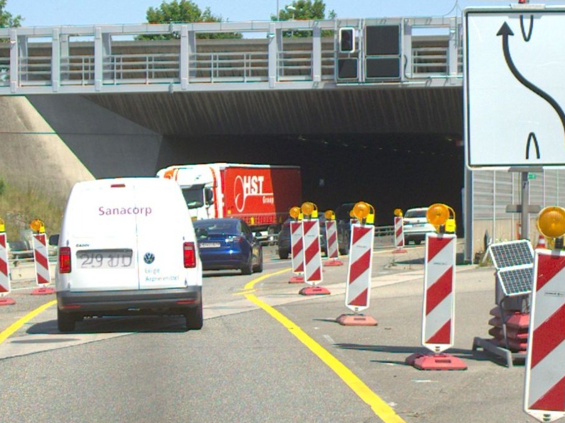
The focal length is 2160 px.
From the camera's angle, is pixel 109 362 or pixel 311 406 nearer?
pixel 311 406

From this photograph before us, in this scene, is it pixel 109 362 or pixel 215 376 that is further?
pixel 109 362

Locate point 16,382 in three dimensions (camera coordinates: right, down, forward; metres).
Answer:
(-2.31, 1.48, 18.68)

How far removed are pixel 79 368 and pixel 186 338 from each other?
4.33 metres

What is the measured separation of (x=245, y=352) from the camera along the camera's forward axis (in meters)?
22.5

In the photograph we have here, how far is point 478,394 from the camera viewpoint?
18.1 m

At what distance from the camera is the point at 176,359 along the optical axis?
70.0ft

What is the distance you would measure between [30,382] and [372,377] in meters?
3.09

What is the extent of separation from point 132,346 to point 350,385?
5157mm

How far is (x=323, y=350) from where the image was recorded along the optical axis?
2291 cm

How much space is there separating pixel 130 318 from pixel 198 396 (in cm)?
792

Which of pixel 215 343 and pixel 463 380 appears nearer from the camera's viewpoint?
pixel 463 380

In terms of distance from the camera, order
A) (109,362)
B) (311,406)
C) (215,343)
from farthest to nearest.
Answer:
(215,343) > (109,362) > (311,406)

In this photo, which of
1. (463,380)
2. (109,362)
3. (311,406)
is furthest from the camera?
(109,362)

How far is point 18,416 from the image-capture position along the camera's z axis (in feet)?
51.6

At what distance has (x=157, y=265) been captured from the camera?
80.8 feet

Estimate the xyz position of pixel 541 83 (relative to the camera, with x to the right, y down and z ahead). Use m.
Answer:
(2.58, -1.27, 21.62)

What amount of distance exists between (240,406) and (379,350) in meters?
6.40

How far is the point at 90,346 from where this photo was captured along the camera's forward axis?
2310 centimetres

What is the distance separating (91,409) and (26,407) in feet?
1.63

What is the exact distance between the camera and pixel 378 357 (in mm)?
22041

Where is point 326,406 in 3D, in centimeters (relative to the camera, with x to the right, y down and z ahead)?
(34, 150, 1672)

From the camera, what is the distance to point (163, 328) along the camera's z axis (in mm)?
26396
